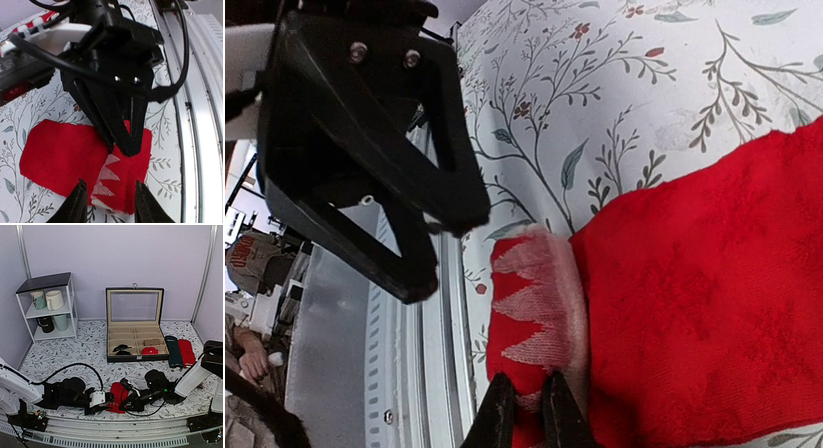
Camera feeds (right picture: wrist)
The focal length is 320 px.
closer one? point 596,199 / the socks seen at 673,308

The socks seen at 673,308.

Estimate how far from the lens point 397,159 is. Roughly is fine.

Approx. 0.07 m.

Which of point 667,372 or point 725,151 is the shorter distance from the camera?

Point 667,372.

